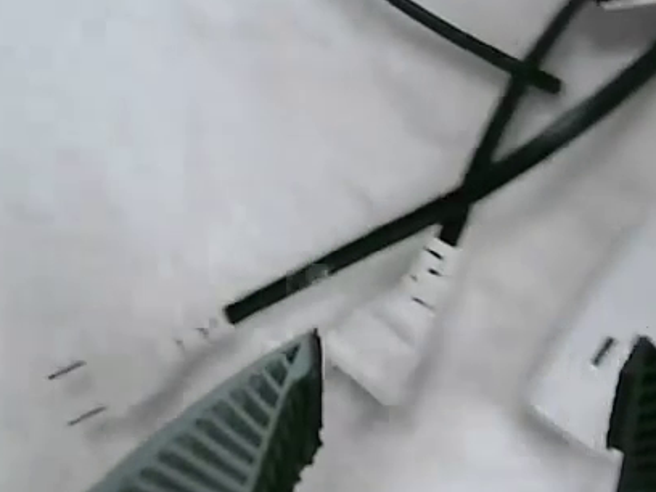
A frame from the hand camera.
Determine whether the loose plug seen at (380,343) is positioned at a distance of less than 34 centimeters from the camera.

yes

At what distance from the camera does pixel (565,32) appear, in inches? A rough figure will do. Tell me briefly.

Measured from the camera, pixel (565,32) is 6 inches away.

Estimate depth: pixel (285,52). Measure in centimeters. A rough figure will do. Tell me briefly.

Pixel (285,52) lies at roughly 15 centimeters from the camera.

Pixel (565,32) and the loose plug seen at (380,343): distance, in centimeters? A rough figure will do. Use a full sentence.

The segment joining pixel (565,32) and the loose plug seen at (380,343) has a length of 7 centimeters.

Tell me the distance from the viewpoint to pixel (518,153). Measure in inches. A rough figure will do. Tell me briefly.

The depth of pixel (518,153) is 6 inches.

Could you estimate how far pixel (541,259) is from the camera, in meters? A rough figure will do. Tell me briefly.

The distance between the lens and pixel (541,259) is 0.15 meters.

